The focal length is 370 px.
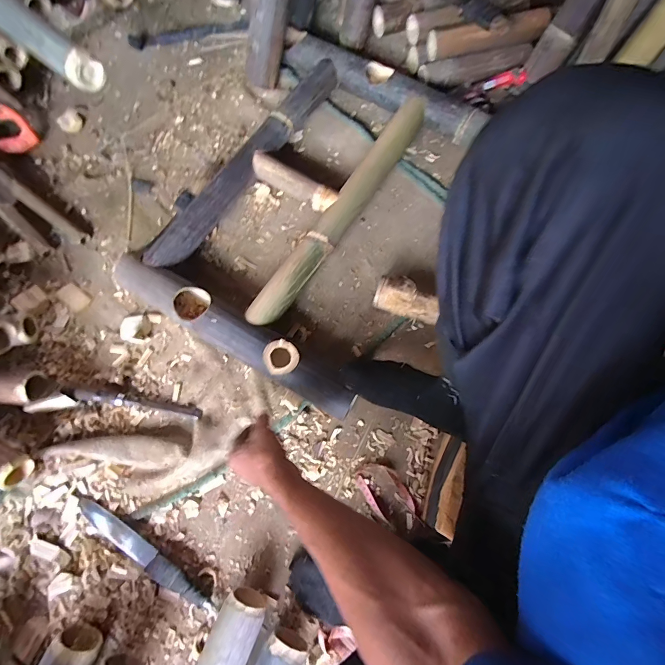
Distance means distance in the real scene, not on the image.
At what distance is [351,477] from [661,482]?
19.61 inches

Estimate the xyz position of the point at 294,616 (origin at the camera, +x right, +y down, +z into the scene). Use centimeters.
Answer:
(-5.7, 43.0, 56.5)

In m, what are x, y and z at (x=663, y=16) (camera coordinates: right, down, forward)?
(0.593, -0.564, 0.653)

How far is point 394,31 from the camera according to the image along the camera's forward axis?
870 millimetres

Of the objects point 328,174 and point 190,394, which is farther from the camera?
point 328,174

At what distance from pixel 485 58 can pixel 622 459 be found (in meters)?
0.934

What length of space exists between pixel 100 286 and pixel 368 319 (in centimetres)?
52.8

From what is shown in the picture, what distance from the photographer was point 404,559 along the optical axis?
0.314 m

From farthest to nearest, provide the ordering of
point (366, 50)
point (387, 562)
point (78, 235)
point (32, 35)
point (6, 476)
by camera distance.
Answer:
point (366, 50), point (78, 235), point (32, 35), point (6, 476), point (387, 562)

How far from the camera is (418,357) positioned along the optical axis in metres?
0.682

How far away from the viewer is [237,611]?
0.517m

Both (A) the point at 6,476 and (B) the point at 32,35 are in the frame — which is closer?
(A) the point at 6,476

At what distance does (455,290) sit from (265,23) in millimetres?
768

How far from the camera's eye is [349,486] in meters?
0.624

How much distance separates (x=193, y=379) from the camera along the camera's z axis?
68.3cm

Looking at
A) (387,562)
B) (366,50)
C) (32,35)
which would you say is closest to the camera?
(387,562)

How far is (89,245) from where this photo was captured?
76.3 centimetres

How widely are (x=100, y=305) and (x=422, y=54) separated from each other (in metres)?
0.886

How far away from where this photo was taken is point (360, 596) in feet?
0.972

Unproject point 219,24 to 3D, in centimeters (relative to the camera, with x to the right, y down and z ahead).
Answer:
(-28.4, -78.0, 94.6)

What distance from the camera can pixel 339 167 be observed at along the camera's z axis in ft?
2.687

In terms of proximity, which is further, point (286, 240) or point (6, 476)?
point (286, 240)

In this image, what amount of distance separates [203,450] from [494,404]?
484mm
